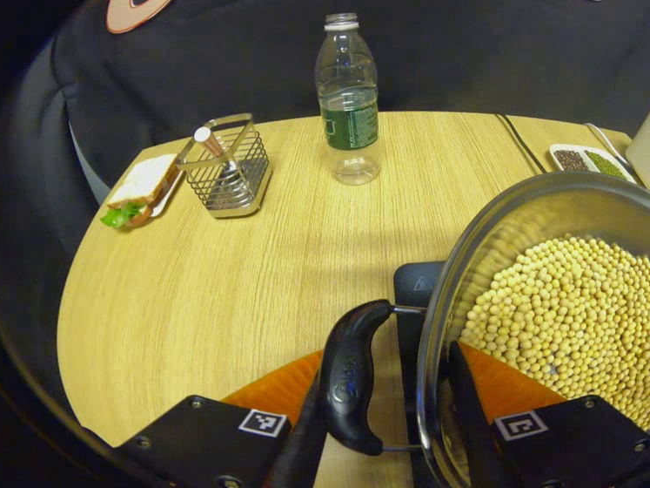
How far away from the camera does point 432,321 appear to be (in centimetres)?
11.4

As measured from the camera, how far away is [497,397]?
3.04 inches

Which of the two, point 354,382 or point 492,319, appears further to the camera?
point 492,319

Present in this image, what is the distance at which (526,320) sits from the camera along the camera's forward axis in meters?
0.14

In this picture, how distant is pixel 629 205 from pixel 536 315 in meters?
0.13

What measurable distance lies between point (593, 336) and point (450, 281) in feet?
0.47

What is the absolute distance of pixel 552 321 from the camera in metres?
0.14

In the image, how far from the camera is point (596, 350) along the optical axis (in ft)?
0.38

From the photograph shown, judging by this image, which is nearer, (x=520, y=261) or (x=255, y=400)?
(x=255, y=400)

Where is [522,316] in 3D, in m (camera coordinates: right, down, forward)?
(0.127, 0.059, 0.145)

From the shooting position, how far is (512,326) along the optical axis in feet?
0.47

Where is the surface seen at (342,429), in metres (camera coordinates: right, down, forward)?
(0.001, 0.085, 0.090)

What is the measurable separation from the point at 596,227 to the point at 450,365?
174 millimetres

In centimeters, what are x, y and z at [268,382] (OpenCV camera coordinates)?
(-2.9, 7.1, 11.1)

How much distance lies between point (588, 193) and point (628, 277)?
103 mm

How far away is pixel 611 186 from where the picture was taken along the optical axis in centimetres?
11.5

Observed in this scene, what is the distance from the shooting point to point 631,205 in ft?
0.36

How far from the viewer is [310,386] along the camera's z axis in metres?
0.11

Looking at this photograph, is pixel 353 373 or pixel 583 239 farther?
pixel 583 239

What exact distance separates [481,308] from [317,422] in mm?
131

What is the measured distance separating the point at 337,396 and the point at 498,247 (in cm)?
13.6
